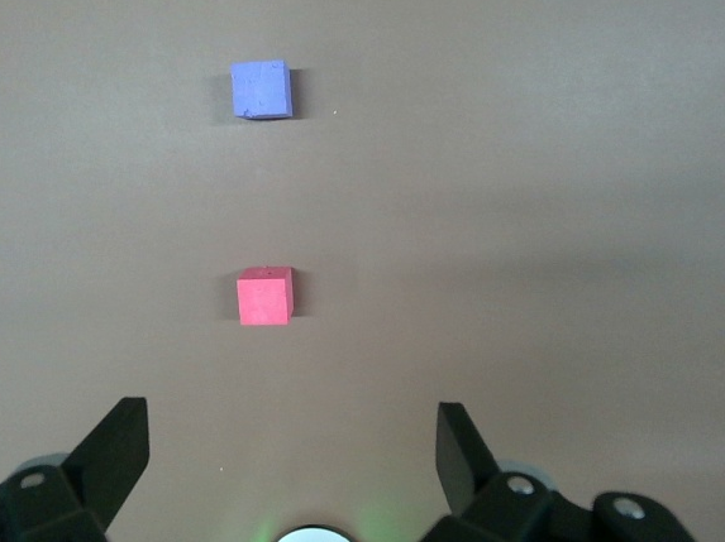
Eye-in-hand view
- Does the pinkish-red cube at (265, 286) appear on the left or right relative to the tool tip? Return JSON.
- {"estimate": "left"}
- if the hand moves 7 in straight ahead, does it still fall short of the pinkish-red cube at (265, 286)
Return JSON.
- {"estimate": true}
